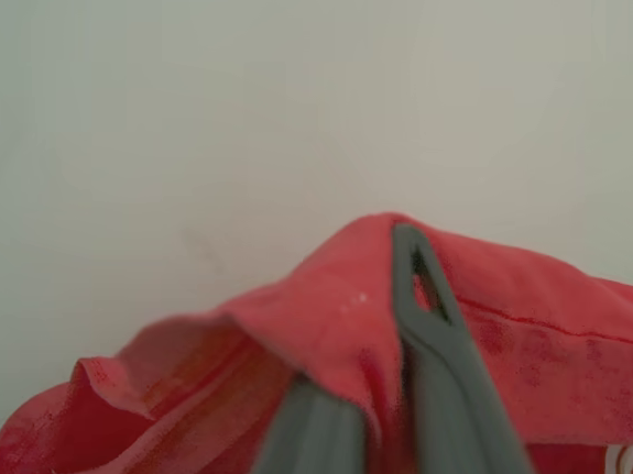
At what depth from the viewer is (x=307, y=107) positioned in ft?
0.857

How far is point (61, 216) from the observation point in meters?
0.245

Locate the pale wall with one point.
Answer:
(329, 1)

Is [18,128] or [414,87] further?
[414,87]

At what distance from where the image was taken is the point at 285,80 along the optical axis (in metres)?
0.250

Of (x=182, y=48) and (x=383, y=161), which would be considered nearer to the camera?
(x=182, y=48)

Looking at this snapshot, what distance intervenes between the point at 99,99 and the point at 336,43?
0.107 meters

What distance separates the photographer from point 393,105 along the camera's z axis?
277mm

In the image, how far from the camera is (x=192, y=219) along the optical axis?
268 millimetres

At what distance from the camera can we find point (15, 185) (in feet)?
0.759

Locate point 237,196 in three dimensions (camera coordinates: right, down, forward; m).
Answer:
(-0.039, -0.021, 0.271)

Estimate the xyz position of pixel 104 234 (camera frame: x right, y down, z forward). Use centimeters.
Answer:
(-9.5, -0.2, 25.6)

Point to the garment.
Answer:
(604, 353)

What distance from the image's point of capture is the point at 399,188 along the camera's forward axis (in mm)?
304

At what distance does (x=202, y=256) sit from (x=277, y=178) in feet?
0.177

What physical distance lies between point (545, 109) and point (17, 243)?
0.293m

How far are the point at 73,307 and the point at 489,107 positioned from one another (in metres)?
0.239

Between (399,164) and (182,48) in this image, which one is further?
(399,164)

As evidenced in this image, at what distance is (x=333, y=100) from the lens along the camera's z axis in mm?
264
